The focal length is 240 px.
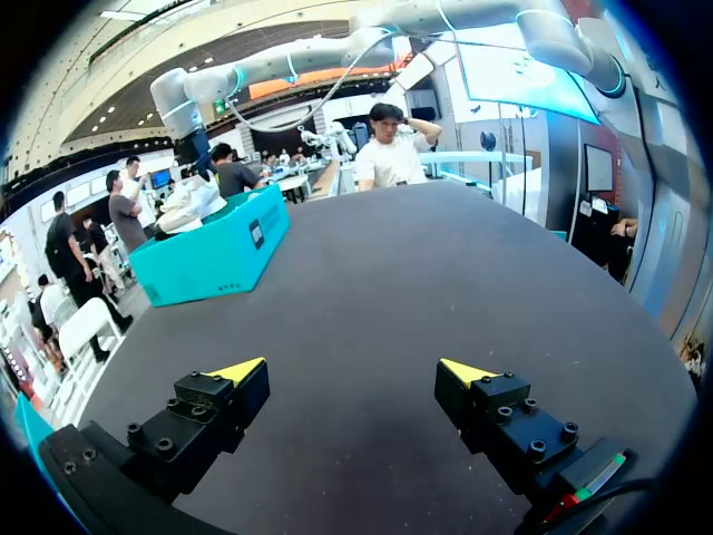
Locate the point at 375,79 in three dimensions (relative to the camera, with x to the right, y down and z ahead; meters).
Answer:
(0.666, -5.816, 5.308)

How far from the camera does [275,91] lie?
5.280 meters

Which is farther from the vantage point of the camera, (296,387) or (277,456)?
(296,387)

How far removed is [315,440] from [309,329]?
0.148m

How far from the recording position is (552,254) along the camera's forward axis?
0.324 metres

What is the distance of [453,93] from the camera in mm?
3477

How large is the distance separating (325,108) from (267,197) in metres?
7.053

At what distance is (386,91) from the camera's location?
5.557 meters

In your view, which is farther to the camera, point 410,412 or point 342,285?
point 342,285

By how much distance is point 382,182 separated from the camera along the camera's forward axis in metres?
1.454

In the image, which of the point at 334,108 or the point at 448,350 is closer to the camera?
the point at 448,350

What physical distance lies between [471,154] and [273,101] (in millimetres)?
6575

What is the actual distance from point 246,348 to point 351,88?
7.616m

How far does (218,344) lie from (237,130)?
8.056 m

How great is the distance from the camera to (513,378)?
0.065m

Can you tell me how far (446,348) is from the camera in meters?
0.225

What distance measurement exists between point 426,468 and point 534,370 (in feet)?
0.462

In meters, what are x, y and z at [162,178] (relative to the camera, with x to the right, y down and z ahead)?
(-5.572, -2.737, 4.739)

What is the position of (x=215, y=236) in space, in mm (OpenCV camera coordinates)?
(-227, -60, 337)

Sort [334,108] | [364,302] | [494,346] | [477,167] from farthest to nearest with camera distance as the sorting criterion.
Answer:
1. [334,108]
2. [477,167]
3. [364,302]
4. [494,346]

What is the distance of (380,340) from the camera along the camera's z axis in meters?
0.254

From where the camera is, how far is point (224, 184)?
1.545 meters

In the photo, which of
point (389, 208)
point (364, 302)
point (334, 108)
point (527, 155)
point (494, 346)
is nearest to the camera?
point (494, 346)
